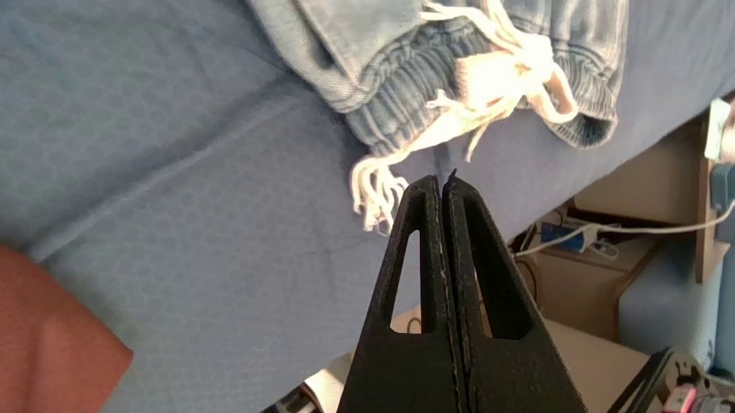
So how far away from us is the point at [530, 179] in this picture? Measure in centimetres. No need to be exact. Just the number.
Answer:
40
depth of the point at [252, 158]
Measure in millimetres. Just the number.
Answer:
240
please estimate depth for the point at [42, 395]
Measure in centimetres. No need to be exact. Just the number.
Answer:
17
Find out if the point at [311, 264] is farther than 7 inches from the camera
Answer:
yes
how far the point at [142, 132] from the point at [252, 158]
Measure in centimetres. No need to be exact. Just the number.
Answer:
5
